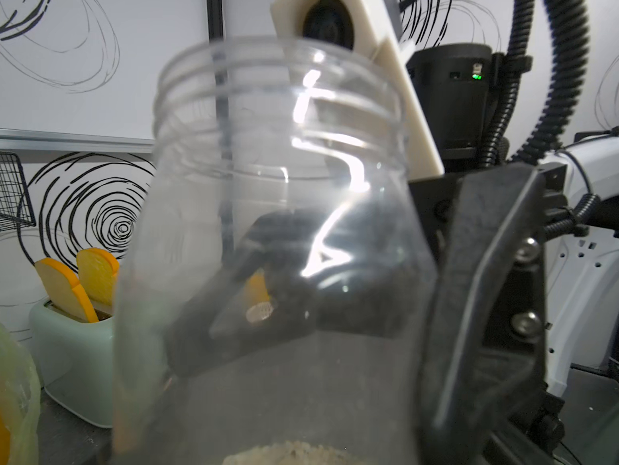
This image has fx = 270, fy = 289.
How far is point column 109, row 20 from point column 36, row 404 (mm)? 662 mm
Looking at this photo, what's the depth of point column 147, row 153 (mm)? 636 mm
Order point column 77, row 226 and point column 601, row 223 by distance to the camera: which is closest? point column 601, row 223
Say the depth of point column 36, row 404. In mm, please. 225 mm
Tell me the distance between point column 147, row 153 and point column 65, row 319. In mm, please. 373 mm
Can you tell how far point column 130, row 102 is from the camera (mm)? 616 mm
depth from camera for point column 109, row 20
In mm, please. 561 mm
